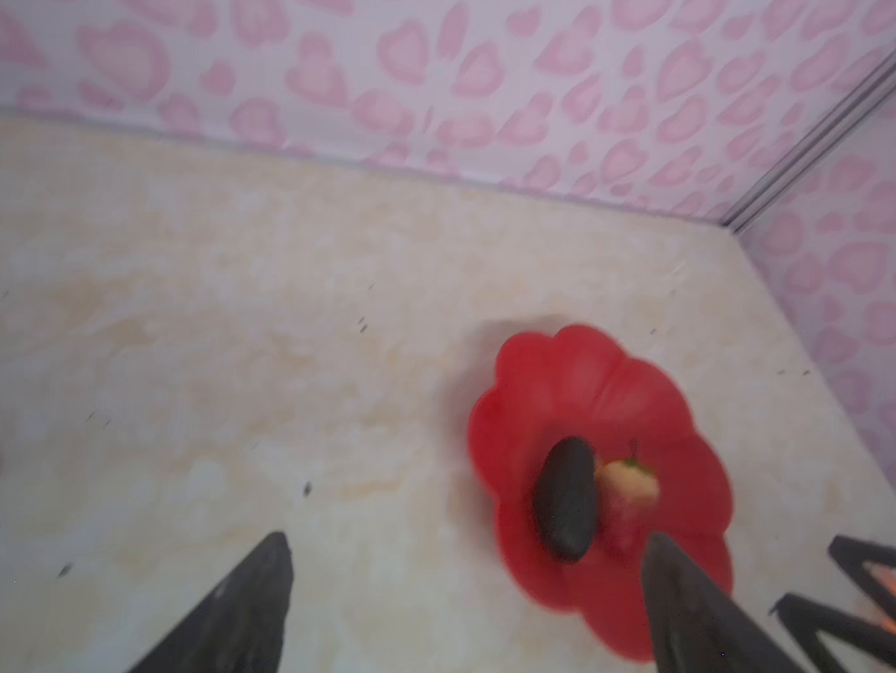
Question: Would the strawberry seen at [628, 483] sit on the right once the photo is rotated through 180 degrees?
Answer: no

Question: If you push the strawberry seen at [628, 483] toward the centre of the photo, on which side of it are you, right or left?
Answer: right

